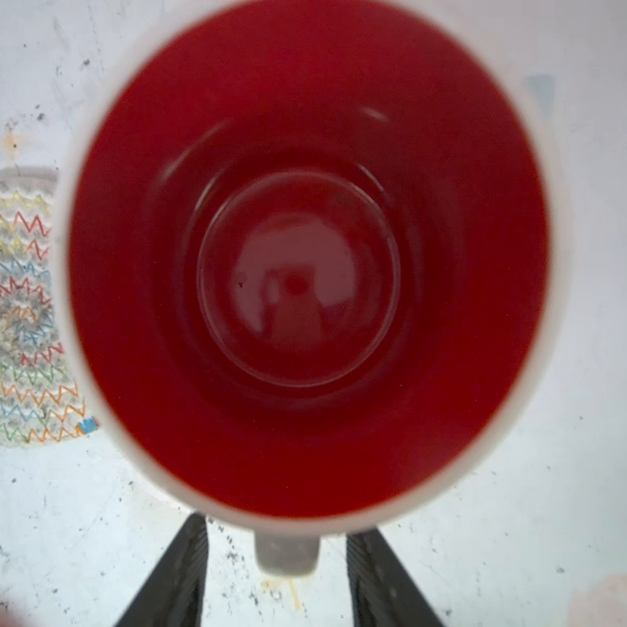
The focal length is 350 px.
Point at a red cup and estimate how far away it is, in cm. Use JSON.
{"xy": [320, 264], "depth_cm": 12.6}
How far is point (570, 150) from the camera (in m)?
0.133
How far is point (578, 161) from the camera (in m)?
0.133
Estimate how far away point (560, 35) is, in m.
0.129
